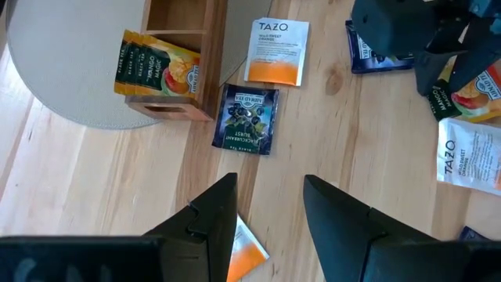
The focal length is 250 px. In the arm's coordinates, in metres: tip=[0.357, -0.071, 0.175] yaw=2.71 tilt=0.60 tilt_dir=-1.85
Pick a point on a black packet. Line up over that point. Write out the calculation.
Black packet: pixel (246, 117)
Spot straight below the gripper: (279, 198)
Error right in the image ≈ -0.034 m
Error up in the image ≈ 0.091 m
Image right, in the arm's axes = (cos(yaw), sin(yaw)) = (cos(2.71), sin(2.71)) = (-0.908, 0.418)
Image up, in the arm's axes = (-sin(yaw), cos(yaw)) = (-0.418, -0.908)
Move = error right × image right + error up × image up = -0.034 × (-0.908, 0.418) + 0.091 × (-0.418, -0.908) = (-0.007, -0.097) m
Target = tip + move = (0.357, -0.071) + (-0.007, -0.097) = (0.350, -0.168) m
Distance to move = √((-0.007)² + (-0.097)²) = 0.097 m
Lined up already (within 0.02 m)? 0.097 ≥ 0.02, so no
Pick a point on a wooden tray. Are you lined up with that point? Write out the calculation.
Wooden tray: pixel (184, 47)
Spot straight below the gripper: (279, 198)
Error right in the image ≈ -0.098 m
Error up in the image ≈ 0.160 m
Image right, in the arm's axes = (cos(yaw), sin(yaw)) = (cos(2.71), sin(2.71)) = (-0.908, 0.418)
Image up, in the arm's axes = (-sin(yaw), cos(yaw)) = (-0.418, -0.908)
Move = error right × image right + error up × image up = -0.098 × (-0.908, 0.418) + 0.160 × (-0.418, -0.908) = (0.022, -0.186) m
Target = tip + move = (0.357, -0.071) + (0.022, -0.186) = (0.379, -0.257) m
Distance to move = √(0.022² + (-0.186)²) = 0.187 m
Lined up (within 0.02 m)? 0.187 ≥ 0.02, so no
